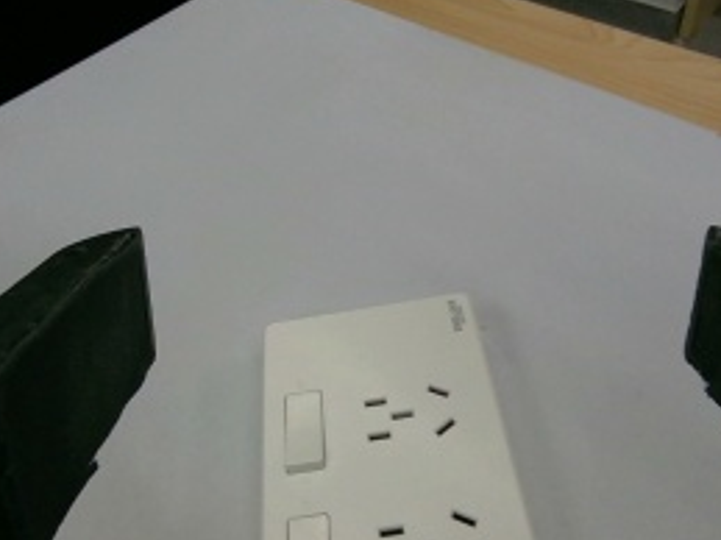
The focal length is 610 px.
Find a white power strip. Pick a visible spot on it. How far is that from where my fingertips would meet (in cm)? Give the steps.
Where the fingertips would meet: at (414, 246), depth ≈ 11.2 cm
White power strip: at (391, 469), depth ≈ 20.4 cm
Ahead = object depth − fingertip depth = 20.4 − 11.2 = 9.2 cm
Right of the fingertips ≈ -0.1 cm
Down from the fingertips ≈ 8.0 cm
Distance = √(ahead² + right² + down²) = √(9.2² + (-0.1)² + 8.0²) = 12.2 cm
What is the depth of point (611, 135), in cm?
33.5
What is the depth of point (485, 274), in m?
0.28
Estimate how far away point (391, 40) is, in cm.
43.2
